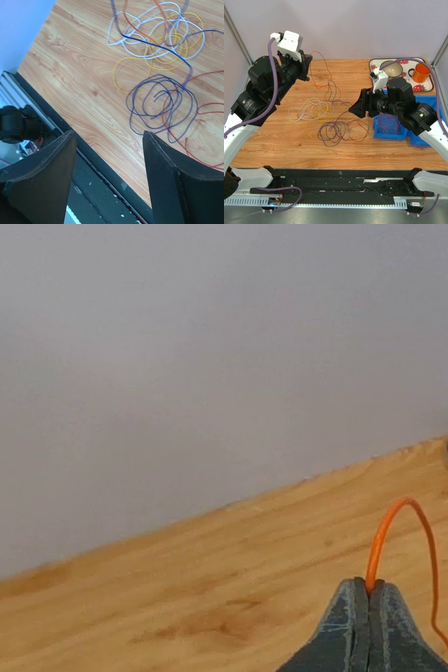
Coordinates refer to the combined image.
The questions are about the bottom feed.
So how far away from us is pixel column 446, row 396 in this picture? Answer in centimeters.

78.6 cm

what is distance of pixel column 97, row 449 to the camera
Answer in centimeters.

70.9 cm

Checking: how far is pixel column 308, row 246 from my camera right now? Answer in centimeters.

62.5 cm

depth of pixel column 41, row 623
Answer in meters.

0.736 m

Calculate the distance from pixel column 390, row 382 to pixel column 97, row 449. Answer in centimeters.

30.8 cm

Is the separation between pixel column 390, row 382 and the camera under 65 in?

yes

